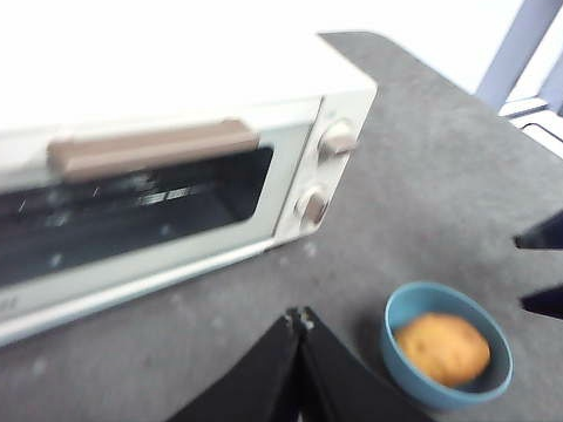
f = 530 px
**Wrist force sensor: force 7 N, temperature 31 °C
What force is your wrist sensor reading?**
My wrist sensor is reading a force of 7 N.

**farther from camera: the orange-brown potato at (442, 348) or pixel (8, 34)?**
The orange-brown potato at (442, 348)

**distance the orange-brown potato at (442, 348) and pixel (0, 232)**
35.9 cm

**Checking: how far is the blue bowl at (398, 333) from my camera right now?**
49.2 cm

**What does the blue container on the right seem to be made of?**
Smooth, hard plastic, it seems

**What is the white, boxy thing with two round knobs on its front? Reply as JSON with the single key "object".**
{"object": "toaster oven"}

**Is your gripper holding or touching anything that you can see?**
No, I can't see anything held or touched by my gripper.

